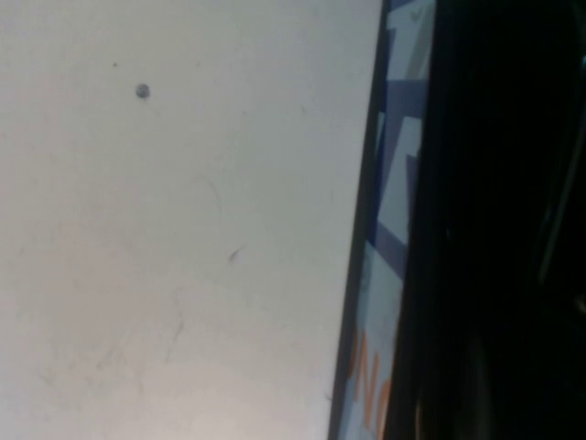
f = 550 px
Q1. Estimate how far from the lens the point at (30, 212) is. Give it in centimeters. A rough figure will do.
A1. 13 cm

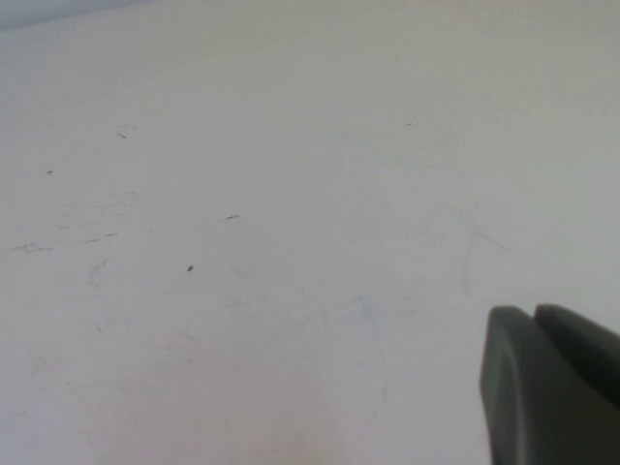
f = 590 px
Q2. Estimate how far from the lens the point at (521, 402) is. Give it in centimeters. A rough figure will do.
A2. 9 cm

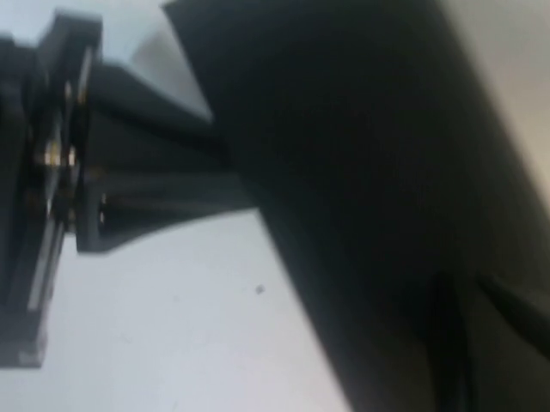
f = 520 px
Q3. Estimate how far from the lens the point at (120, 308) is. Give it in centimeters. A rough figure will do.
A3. 28 cm

